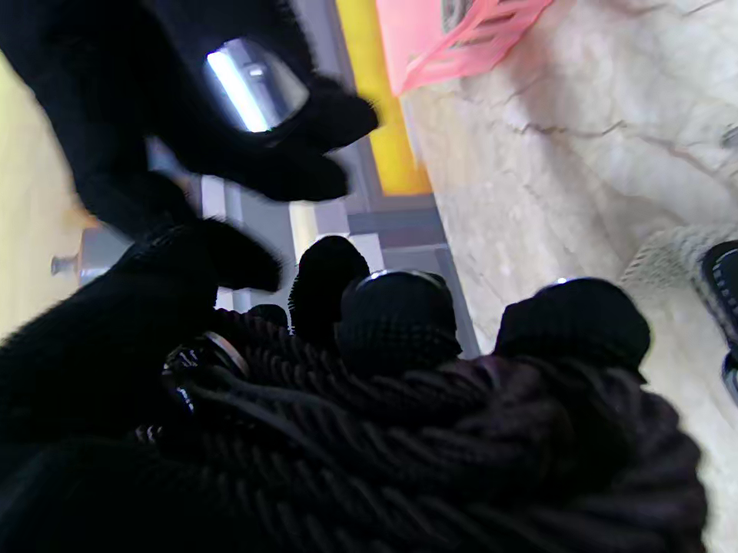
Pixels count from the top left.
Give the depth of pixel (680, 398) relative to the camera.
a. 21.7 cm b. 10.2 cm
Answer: a.
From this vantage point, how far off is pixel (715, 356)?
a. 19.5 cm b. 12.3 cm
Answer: a.
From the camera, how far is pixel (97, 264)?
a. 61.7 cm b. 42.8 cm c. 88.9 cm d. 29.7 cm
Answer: b.
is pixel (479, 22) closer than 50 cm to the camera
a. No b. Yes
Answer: b.
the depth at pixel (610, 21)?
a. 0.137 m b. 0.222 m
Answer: b.
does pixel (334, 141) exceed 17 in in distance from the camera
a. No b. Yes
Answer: a.
